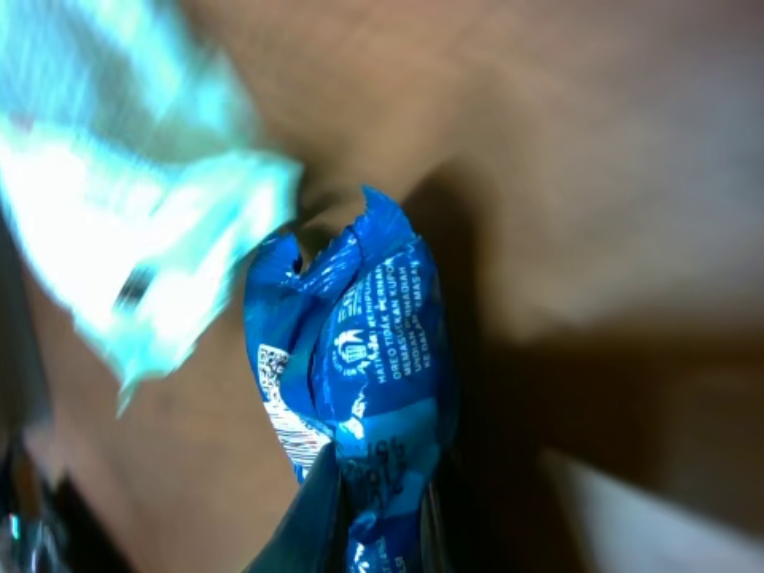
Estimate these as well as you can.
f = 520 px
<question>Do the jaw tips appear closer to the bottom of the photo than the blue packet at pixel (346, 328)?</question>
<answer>yes</answer>
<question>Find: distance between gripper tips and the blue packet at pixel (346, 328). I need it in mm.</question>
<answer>approximately 34mm</answer>
